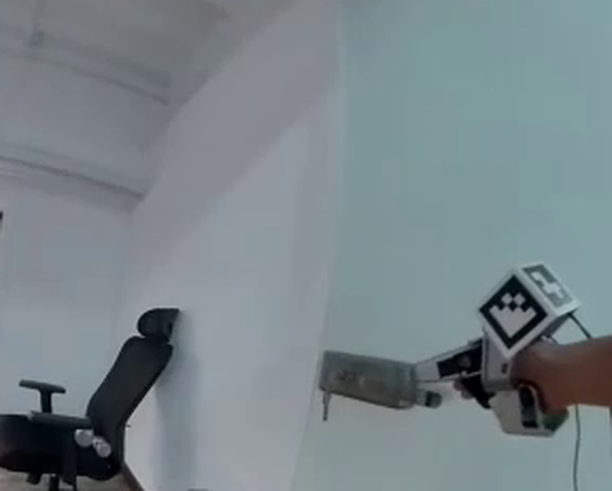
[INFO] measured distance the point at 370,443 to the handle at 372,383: 4.4 inches
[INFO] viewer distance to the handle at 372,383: 20.4 inches
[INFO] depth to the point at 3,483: 33.8 inches
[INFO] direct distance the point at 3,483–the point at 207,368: 56.1 inches
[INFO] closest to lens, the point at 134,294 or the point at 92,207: the point at 134,294
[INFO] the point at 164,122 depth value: 94.8 inches
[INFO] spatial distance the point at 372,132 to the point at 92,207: 95.2 inches
